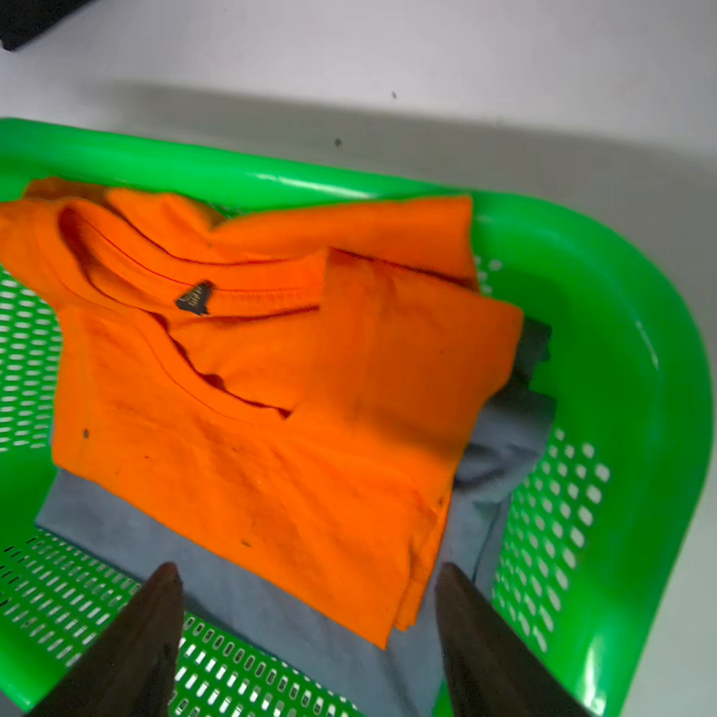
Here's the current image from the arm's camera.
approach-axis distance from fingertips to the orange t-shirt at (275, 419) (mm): 93
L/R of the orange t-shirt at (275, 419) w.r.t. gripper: left
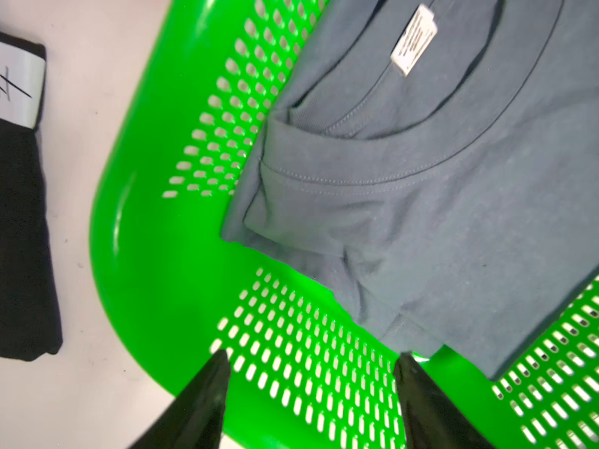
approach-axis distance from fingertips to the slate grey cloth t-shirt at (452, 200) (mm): 82
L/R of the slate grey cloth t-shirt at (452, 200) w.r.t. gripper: right
